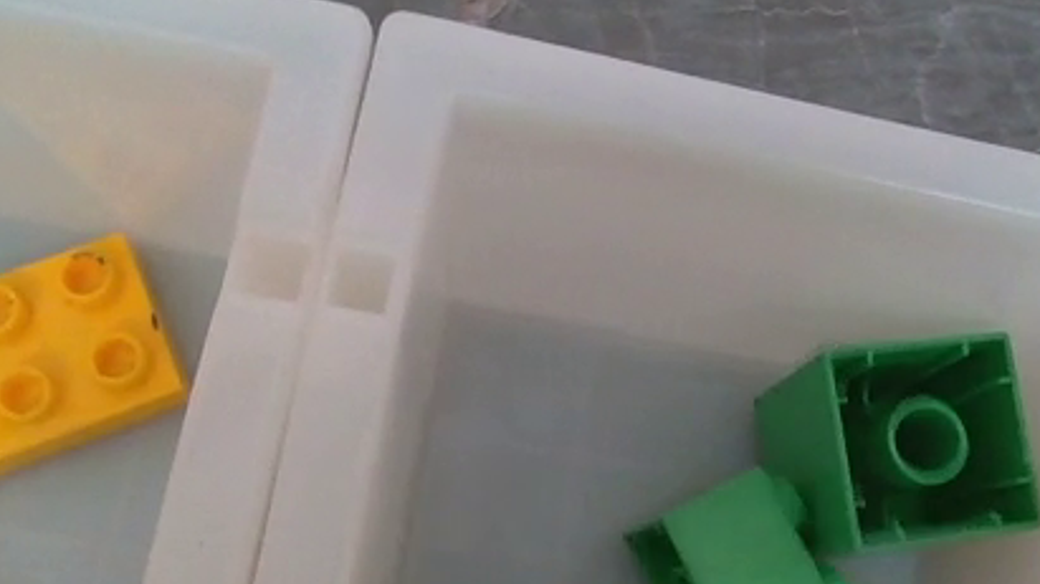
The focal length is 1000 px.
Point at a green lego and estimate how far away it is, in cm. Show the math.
Location: (899, 436)
Edges: (763, 459), (1024, 427)
Size in the image = √((1024 − 763)² + (459 − 427)²) = 263 px
Actual size ≈ 4.6 cm
Depth = focal length × actual size / size in the image = 1000 × 4.6 / 263 = 17.5 cm
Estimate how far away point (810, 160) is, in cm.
12.4
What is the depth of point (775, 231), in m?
0.138
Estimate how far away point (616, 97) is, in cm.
12.1
